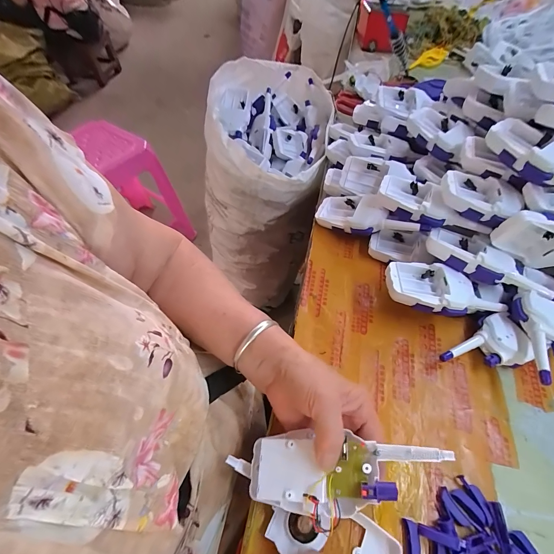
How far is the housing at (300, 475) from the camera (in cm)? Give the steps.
Edges: (249, 480), (452, 451)
True span ≈ 17.2 cm
Apparent span = sqrt((452 - 249)^2 + (480 - 451)^2) = 205 px
Focal length ≈ 300 px
Distance from the camera = focal length * true span / apparent span = 300 * 17.2 / 205 = 25.2 cm
